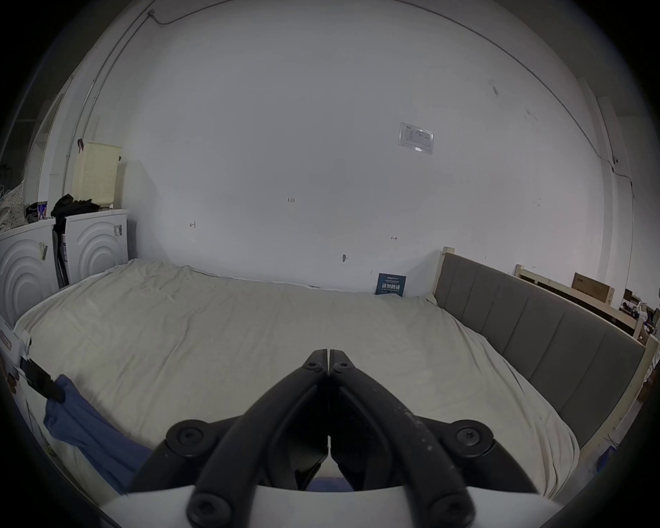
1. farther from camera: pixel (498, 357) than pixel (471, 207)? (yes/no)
no
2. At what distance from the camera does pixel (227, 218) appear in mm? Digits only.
1093
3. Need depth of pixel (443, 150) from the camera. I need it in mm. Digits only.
1011
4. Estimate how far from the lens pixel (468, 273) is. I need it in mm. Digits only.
818
